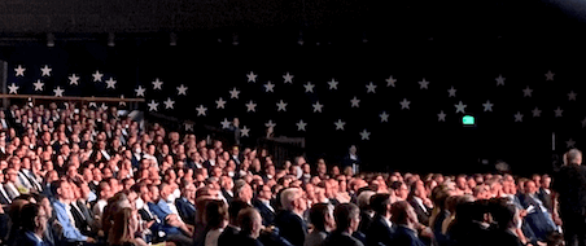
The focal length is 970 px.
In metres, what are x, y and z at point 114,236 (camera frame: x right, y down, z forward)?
(-1.22, 0.79, 6.90)

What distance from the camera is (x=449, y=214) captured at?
9.58 metres

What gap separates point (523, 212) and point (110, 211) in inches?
246

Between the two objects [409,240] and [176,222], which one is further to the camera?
[176,222]

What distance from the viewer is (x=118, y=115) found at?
821 inches

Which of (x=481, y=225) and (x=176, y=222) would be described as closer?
(x=481, y=225)

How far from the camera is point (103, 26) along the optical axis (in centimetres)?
2253

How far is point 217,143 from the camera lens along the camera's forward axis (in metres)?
19.2

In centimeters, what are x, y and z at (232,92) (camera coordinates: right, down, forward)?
(-130, -67, 2157)

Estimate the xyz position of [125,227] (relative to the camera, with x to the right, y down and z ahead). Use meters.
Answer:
(-1.14, 0.72, 6.88)

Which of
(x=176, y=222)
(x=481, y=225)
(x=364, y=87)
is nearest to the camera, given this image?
(x=481, y=225)

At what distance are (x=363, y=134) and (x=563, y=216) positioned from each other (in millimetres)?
11922

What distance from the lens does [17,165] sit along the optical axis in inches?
557

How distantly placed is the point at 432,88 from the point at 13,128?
8507 mm

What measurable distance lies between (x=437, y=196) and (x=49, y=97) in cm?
1158

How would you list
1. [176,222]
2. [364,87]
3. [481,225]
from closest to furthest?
[481,225] < [176,222] < [364,87]

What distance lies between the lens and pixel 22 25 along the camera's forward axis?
74.2 feet

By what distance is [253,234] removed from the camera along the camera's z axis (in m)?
6.74

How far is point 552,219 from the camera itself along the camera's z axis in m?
15.5

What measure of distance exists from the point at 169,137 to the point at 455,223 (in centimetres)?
1122

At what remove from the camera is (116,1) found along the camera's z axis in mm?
22622

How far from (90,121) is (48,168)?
4803 millimetres
